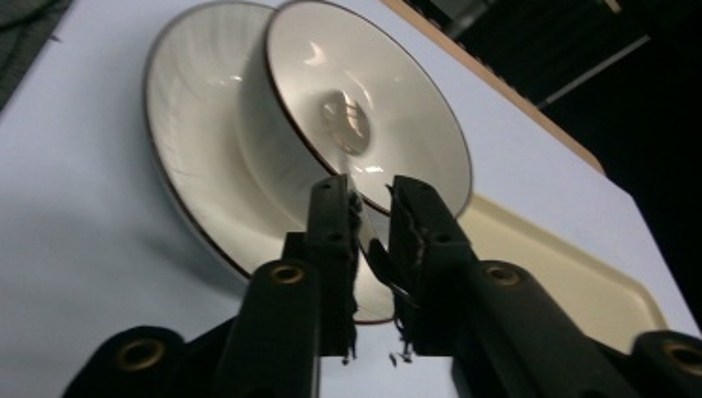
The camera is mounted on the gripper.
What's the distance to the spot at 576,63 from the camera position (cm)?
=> Estimated at 242.9 cm.
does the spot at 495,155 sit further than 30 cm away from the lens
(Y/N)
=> Y
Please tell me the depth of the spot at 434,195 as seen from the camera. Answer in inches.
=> The depth is 3.9 in.
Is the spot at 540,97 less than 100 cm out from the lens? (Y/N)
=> N
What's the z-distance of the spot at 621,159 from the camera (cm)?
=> Around 124.3 cm.
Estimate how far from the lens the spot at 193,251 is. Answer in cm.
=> 16.6 cm.
